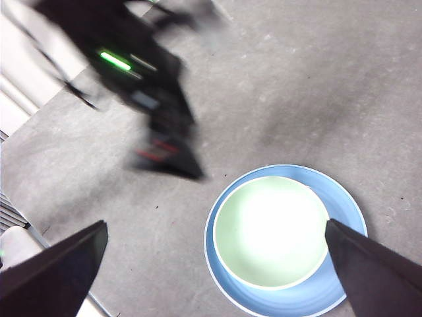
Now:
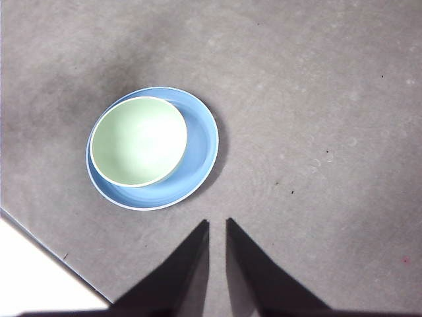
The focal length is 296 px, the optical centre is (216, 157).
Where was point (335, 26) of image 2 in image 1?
[393, 69]
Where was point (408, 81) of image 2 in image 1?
out of view
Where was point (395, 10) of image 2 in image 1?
out of view
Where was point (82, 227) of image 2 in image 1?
[136, 284]
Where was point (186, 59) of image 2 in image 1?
[238, 115]
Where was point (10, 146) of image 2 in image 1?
[79, 204]
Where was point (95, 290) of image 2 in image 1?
out of view
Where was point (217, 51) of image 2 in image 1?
[269, 106]
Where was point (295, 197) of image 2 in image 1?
hidden
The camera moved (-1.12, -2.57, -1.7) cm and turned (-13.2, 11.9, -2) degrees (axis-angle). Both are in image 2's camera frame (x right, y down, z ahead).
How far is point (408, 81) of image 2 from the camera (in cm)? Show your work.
Match in image 1: out of view, so can't triangulate
Depth by eye ≈ 47.0 cm
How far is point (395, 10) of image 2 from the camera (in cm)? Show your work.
Match in image 1: out of view, so can't triangulate
Depth by eye ≈ 52.3 cm
